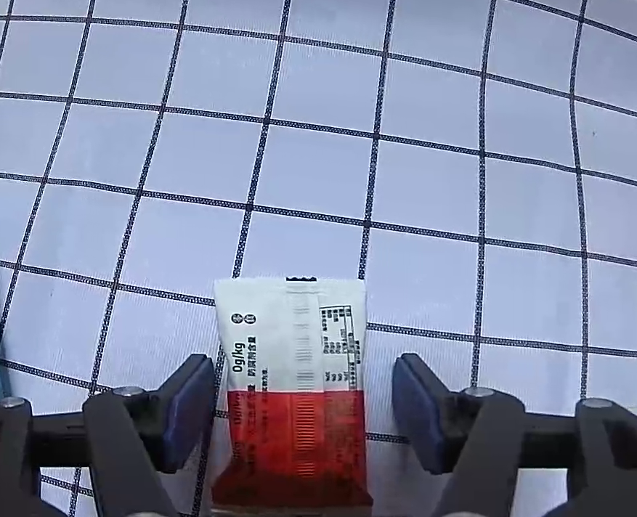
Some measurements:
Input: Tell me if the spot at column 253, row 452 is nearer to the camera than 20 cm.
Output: Yes.
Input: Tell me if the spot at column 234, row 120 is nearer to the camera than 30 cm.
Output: Yes.
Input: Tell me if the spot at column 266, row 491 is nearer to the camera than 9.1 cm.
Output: No.
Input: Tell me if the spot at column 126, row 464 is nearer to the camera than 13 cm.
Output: Yes.
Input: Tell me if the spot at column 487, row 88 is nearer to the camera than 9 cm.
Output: No.
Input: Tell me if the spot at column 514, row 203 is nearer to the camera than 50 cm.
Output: Yes.
